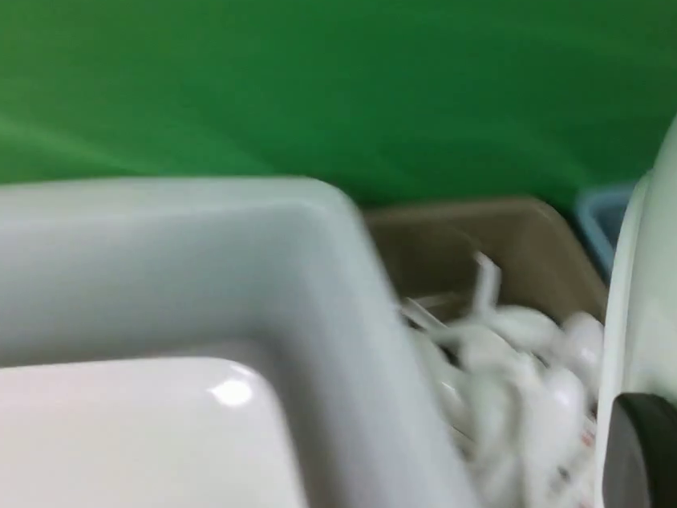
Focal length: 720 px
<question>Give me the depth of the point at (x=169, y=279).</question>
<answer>0.436 meters</answer>
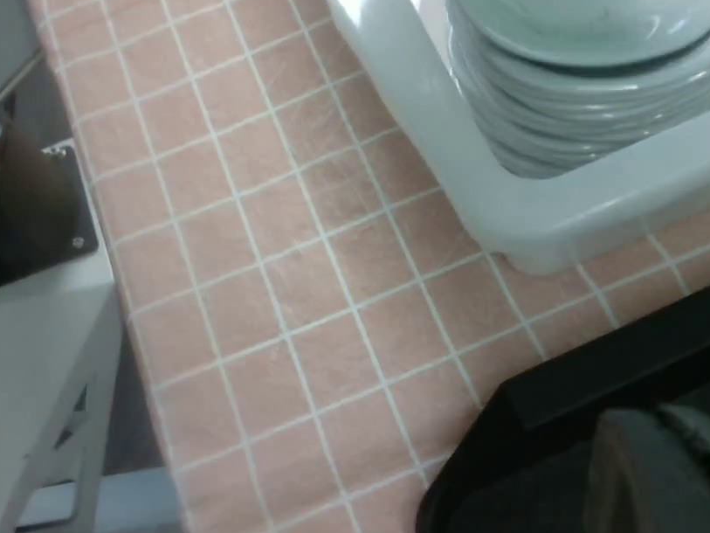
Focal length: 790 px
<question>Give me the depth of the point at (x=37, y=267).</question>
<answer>0.493 meters</answer>
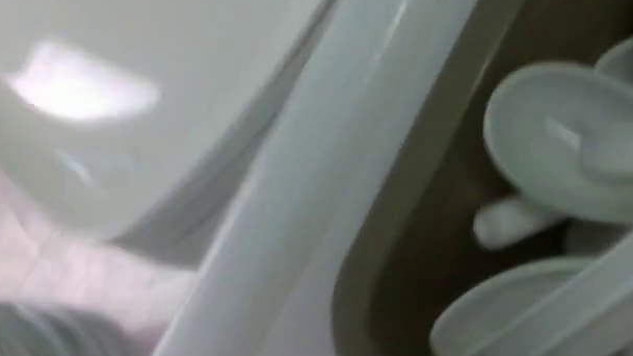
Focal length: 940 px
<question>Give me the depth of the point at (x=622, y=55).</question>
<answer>0.249 meters</answer>
